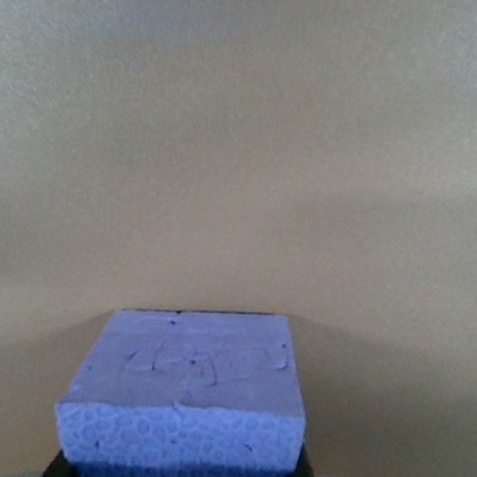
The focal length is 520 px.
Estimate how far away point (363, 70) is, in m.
0.156
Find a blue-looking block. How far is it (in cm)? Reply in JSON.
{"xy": [182, 422], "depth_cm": 11.9}
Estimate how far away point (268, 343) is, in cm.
15.2
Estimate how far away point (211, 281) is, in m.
0.175
